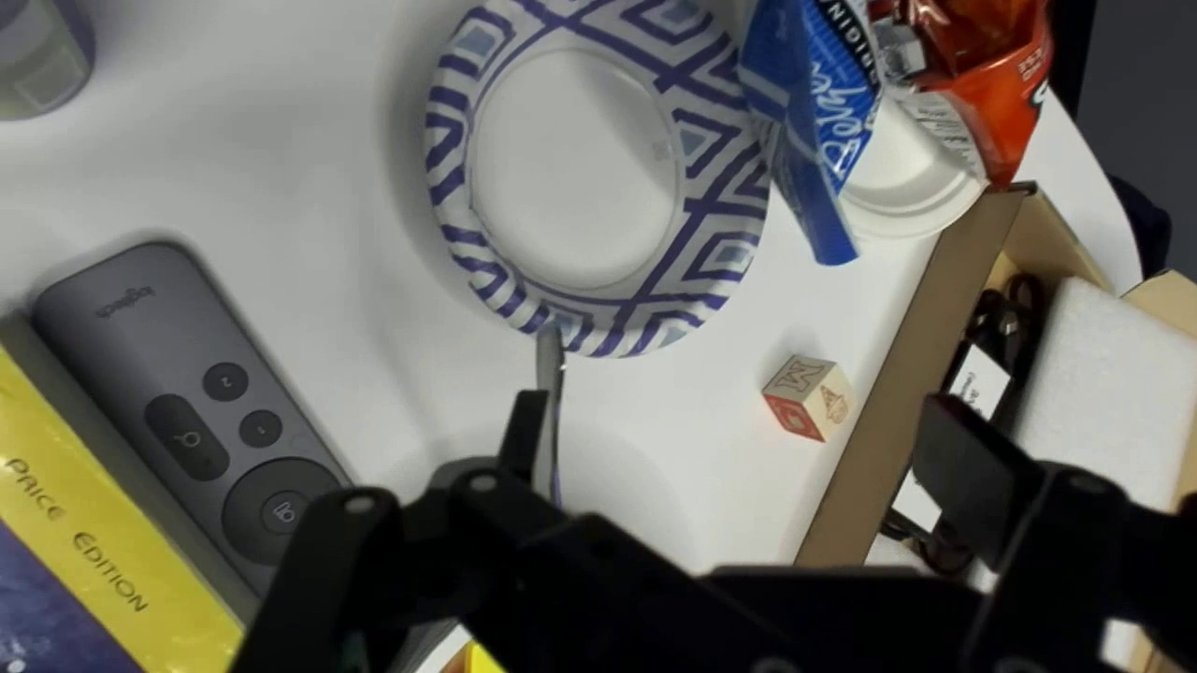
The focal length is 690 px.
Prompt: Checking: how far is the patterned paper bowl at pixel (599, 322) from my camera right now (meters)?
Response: 0.268 m

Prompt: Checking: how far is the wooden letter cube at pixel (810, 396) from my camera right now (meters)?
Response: 0.332 m

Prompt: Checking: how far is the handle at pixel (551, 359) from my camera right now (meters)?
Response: 0.181 m

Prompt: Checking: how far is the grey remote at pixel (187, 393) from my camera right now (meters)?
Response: 0.221 m

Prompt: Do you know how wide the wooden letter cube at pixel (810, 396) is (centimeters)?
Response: 4.1 cm

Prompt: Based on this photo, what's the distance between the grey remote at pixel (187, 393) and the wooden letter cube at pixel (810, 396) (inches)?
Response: 10.2 in

